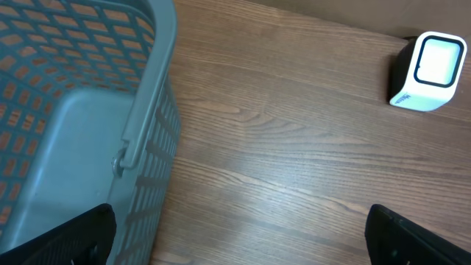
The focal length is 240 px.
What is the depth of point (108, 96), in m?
0.464
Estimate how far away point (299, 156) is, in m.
0.456
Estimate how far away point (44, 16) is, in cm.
29.0
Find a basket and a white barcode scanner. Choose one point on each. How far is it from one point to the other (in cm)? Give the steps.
Basket: pixel (90, 118), depth ≈ 45.6 cm
White barcode scanner: pixel (427, 66), depth ≈ 42.5 cm
Difference in the image plane ≈ 63.1 cm
Depth difference = 45.6 - 42.5 = 3.1 cm
Total distance = √(difference in the image plane² + depth difference²) = √(63.1² + 3.1²) = 63.2 cm
